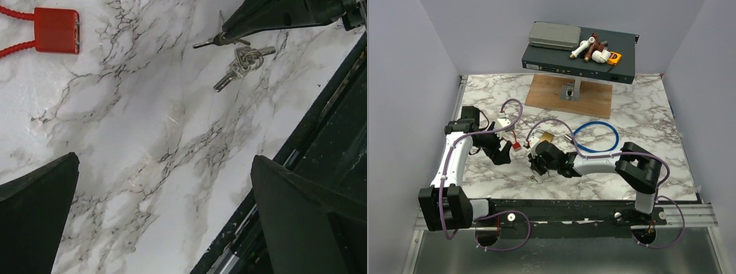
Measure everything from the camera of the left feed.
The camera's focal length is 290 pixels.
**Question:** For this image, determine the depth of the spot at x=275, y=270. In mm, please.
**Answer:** 119

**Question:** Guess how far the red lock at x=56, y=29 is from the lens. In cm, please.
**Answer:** 21.6

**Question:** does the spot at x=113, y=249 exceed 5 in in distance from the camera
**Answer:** yes

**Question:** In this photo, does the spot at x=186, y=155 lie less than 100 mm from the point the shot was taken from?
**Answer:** no

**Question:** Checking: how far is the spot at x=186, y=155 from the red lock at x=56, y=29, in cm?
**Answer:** 15.8

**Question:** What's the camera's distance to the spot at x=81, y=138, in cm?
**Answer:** 26.1

